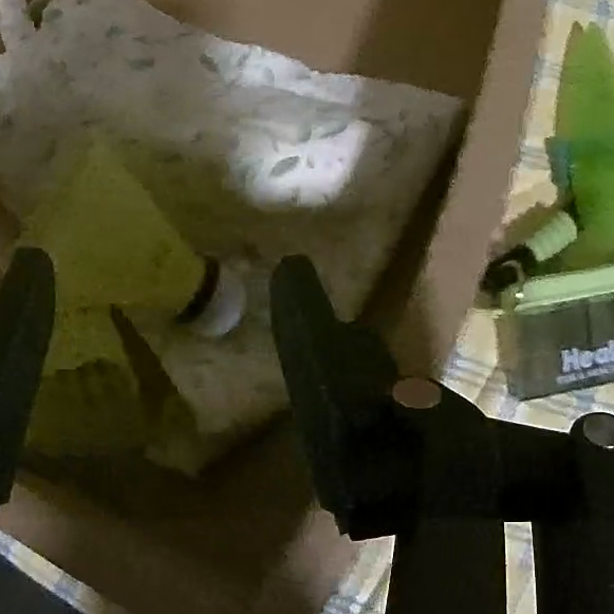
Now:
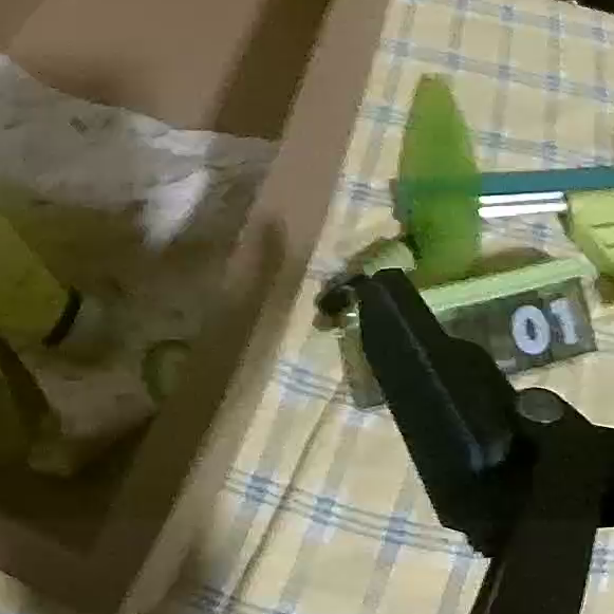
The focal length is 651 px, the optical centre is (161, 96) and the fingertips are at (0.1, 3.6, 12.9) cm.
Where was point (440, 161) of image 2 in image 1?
[601, 121]
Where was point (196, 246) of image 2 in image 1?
[353, 212]
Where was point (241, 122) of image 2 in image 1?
[385, 65]
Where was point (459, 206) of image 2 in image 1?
out of view
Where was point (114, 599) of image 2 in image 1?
out of view
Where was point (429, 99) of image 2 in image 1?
[584, 51]
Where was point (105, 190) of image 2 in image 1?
[249, 145]
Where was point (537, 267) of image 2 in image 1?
out of view
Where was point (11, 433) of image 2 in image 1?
[130, 423]
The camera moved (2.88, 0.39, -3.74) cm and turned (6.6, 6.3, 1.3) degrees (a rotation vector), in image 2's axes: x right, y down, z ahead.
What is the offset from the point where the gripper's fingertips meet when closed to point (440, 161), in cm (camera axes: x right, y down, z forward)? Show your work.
Same point in image 1: (601, 121)
Lens distortion: too large to triangulate
Estimated depth ≈ 27.9 cm
Right of the camera ≈ 12.8 cm
Down from the camera ≈ 3.0 cm
Offset = (right, down, depth) - fingertips = (12.8, 3.0, 27.9) - (0.1, 3.6, 12.9) = (12.7, -0.6, 15.0) cm
Between the fingers? no
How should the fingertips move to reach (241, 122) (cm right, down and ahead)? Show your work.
Same point in image 1: (385, 65)
Lens distortion: too large to triangulate
Estimated depth ≈ 31.9 cm
Right of the camera = (x - centre x) × depth / focal length = (241 - 161) × 31.9 / 651 = 3.9 cm
Down from the camera = (y - centre y) × depth / focal length = (122 - 96) × 31.9 / 651 = 1.3 cm
Offset = (right, down, depth) - fingertips = (3.9, 1.3, 31.9) - (0.1, 3.6, 12.9) = (3.8, -2.3, 19.0) cm
Between the fingers? no
